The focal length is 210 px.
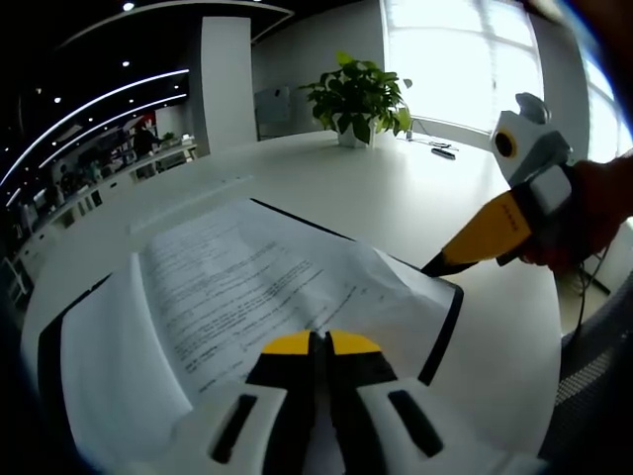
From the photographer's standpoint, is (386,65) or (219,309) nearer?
(219,309)

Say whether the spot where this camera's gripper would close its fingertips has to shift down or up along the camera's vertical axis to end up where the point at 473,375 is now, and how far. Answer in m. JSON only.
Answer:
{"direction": "down", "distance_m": 0.033}

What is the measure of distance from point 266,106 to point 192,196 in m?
3.23

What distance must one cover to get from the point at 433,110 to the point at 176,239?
2.36 metres

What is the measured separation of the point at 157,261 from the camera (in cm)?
17.6

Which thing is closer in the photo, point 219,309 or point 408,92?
point 219,309

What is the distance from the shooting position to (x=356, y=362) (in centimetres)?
7.5

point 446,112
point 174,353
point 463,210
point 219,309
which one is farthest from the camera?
point 446,112

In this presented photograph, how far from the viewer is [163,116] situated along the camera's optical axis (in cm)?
415.8

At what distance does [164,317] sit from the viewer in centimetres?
12.3

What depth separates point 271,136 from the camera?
314.8 centimetres

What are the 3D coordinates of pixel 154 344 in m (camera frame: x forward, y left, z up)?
(0.102, 0.121, -0.079)

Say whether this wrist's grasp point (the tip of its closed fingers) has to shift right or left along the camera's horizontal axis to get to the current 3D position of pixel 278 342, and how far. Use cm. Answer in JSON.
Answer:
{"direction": "left", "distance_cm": 2.4}

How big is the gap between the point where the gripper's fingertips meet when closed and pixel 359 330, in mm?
22

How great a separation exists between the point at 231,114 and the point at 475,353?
302.3 cm

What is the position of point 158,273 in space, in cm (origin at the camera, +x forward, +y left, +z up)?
(16.1, 16.1, -3.6)

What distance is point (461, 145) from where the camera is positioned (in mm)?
1015

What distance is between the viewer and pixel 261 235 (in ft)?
0.72

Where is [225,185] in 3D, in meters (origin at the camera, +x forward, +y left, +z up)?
(0.406, 0.203, 0.113)

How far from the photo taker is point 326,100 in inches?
23.94

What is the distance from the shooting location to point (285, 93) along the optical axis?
2513mm

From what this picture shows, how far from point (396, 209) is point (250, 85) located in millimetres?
3016

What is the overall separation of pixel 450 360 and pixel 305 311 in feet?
0.35

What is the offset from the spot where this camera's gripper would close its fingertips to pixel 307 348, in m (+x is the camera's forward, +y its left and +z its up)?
(-0.030, 0.009, 0.008)

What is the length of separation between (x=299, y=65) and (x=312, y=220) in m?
3.14

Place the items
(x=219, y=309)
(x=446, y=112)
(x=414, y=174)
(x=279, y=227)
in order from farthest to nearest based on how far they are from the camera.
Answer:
1. (x=446, y=112)
2. (x=414, y=174)
3. (x=279, y=227)
4. (x=219, y=309)

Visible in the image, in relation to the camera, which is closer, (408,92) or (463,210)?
(463,210)
